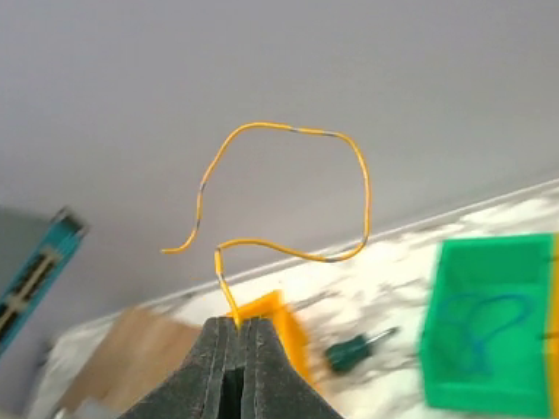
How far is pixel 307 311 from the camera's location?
792mm

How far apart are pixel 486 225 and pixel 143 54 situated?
47.1cm

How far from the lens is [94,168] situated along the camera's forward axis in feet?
2.603

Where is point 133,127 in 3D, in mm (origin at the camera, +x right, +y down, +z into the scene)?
(-187, -104, 741)

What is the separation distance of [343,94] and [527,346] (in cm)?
34.8

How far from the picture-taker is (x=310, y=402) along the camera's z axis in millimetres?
87

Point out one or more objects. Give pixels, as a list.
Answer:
- yellow-orange wire (263,124)

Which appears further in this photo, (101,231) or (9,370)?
(9,370)

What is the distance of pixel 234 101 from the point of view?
2.313 ft

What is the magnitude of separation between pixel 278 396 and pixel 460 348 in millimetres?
592

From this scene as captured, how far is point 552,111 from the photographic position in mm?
683

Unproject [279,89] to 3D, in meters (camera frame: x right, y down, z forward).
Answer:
(0.000, -0.140, 0.690)

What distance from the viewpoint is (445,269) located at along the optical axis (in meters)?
0.629

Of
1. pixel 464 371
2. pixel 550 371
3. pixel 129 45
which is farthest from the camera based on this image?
pixel 129 45

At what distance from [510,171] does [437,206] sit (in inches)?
4.06

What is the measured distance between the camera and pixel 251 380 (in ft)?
0.316

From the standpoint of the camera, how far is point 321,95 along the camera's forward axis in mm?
692

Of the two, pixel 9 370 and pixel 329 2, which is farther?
pixel 9 370
